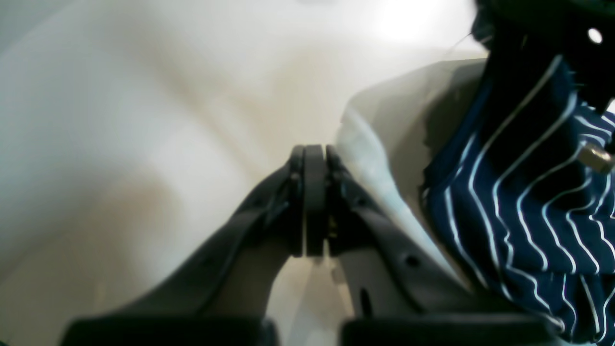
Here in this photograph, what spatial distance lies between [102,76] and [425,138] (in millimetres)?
301

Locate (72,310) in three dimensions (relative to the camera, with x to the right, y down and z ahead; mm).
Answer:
(-154, 86, 165)

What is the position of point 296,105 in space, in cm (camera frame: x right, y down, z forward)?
(-1.6, -6.8, 25.2)

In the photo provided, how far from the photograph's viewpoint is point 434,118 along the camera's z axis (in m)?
0.273

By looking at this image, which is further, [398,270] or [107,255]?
[107,255]

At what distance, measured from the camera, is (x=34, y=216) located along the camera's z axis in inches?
6.97

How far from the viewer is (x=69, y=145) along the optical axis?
0.198 metres

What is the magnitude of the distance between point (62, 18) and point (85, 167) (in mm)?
155

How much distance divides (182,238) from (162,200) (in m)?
0.034

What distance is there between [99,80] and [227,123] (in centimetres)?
11.3

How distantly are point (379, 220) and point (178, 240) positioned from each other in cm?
16.8

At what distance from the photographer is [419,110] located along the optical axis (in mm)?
274

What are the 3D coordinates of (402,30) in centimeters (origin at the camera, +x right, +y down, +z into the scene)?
(10.9, -17.6, 31.6)

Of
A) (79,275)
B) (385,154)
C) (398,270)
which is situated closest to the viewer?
(398,270)

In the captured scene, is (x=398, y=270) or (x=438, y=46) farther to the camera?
(x=438, y=46)

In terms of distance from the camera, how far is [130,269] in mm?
179

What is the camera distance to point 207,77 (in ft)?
0.804

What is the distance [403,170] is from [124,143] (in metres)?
0.237

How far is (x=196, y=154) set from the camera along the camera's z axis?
21.5 cm

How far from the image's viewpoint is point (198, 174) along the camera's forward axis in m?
0.210

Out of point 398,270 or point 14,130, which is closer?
point 398,270

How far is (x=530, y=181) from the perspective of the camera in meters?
0.249

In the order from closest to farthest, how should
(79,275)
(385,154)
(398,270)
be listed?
(398,270) < (79,275) < (385,154)
